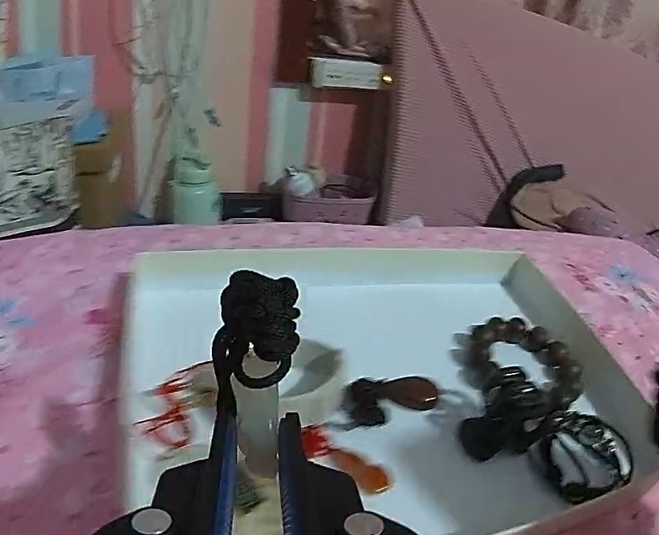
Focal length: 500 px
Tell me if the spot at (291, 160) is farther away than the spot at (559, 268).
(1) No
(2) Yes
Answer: (2)
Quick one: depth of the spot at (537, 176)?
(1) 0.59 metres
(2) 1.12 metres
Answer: (2)
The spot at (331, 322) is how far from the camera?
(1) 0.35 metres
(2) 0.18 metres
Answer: (1)
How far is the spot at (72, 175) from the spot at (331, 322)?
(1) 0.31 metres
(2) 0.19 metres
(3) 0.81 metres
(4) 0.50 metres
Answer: (4)
